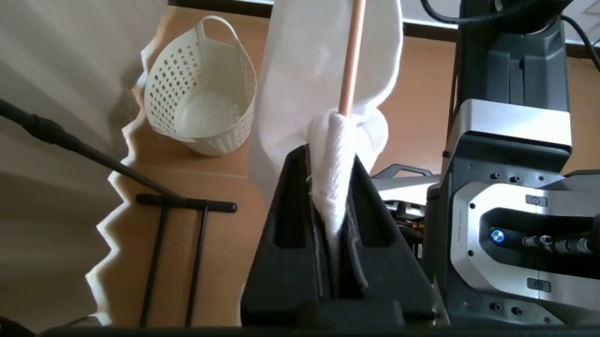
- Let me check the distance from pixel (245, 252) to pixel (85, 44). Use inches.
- 35 inches
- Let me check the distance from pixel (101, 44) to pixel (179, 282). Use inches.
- 35 inches
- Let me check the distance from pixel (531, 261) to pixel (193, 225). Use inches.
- 43 inches
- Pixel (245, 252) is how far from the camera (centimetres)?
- 119 centimetres
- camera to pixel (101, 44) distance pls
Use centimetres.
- 100 centimetres
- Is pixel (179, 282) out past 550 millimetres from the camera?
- Yes
